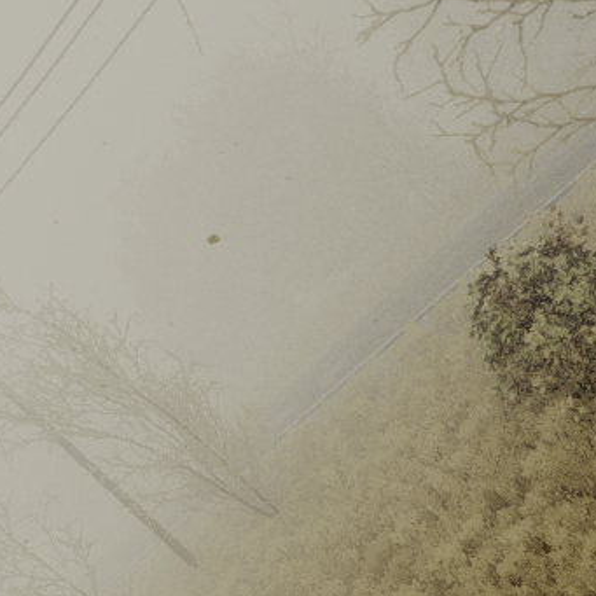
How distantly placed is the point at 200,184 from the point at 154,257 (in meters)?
9.67

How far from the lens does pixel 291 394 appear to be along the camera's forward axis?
2494 centimetres

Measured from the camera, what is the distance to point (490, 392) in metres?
10.3

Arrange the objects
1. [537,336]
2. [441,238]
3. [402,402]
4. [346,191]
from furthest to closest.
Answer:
[346,191] > [441,238] > [402,402] > [537,336]

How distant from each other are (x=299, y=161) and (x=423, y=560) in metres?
32.7

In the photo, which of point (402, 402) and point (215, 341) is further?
point (215, 341)

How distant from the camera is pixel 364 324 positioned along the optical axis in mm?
24191

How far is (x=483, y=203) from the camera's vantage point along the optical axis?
25.7 meters

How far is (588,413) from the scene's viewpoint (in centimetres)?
789

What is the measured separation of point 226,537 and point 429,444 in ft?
26.6

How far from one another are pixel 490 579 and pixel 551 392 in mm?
3052

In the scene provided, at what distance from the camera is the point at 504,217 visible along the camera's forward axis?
19.5 m

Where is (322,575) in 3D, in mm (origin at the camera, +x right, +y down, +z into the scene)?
(408, 4864, 9576)

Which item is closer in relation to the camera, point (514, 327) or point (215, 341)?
point (514, 327)

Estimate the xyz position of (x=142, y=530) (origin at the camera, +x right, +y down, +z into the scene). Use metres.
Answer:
(-8.07, 12.04, 27.96)

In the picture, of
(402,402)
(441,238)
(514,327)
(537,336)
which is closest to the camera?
(537,336)

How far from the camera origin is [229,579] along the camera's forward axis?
12503 mm

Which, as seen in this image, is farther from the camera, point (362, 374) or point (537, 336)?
point (362, 374)
